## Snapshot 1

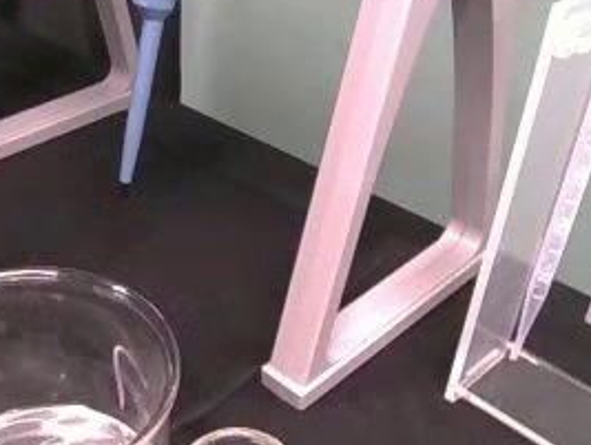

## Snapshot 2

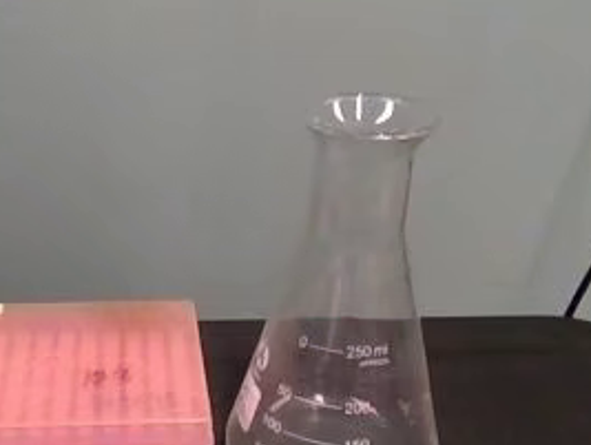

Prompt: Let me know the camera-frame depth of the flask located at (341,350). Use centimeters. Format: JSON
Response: {"answer_cm": 31.7}

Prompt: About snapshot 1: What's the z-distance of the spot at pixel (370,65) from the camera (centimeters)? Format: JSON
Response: {"answer_cm": 34.1}

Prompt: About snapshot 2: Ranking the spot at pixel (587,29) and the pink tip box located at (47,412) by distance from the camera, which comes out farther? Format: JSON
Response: {"answer": "spot at pixel (587,29)"}

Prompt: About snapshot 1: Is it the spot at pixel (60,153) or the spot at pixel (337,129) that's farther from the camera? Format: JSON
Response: {"answer": "spot at pixel (60,153)"}

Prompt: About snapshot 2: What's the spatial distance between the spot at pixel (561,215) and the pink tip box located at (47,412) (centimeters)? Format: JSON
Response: {"answer_cm": 62.5}

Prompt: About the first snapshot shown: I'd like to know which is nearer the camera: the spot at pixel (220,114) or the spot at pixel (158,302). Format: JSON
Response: {"answer": "spot at pixel (158,302)"}

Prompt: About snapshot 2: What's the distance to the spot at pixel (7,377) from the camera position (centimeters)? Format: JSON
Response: {"answer_cm": 31.5}

